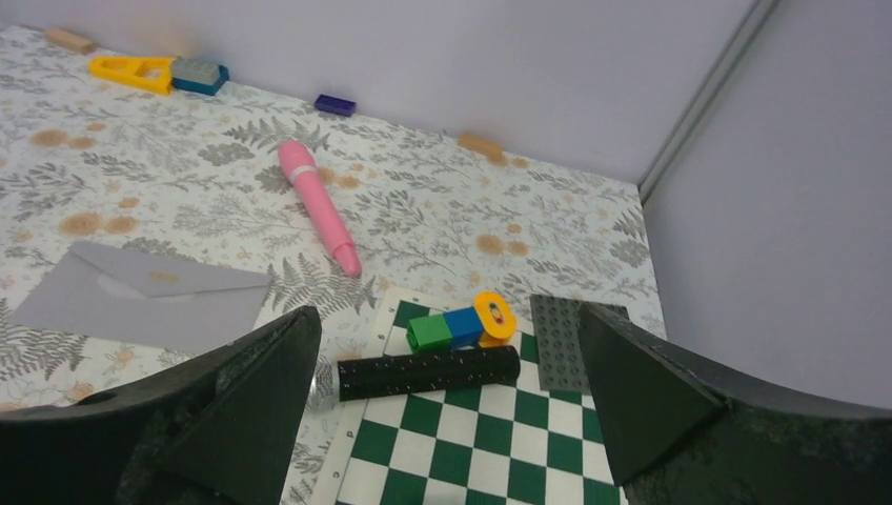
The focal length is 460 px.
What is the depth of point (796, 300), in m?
0.439
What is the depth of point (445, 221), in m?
0.642
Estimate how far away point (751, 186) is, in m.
0.539
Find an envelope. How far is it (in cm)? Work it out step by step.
Position in the image: (135, 297)
Opposite edges: (42, 281), (257, 316)
Apparent span = √((257 − 42)² + (316 − 281)²) = 218 px
Physical span ≈ 22.0 cm
Depth = focal length × physical span / apparent span = 460 × 22.0 / 218 = 46.4 cm
